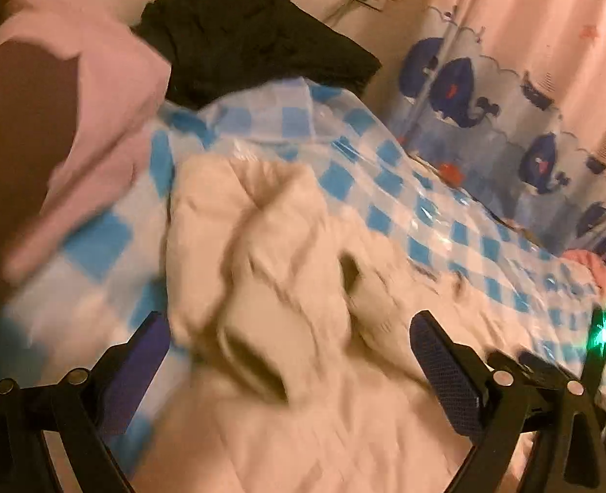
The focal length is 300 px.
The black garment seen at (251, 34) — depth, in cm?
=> 43.1 cm
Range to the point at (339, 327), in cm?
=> 23.5 cm
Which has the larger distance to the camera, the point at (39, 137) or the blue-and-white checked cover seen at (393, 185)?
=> the blue-and-white checked cover seen at (393, 185)
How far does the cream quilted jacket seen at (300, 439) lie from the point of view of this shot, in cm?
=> 18.3 cm
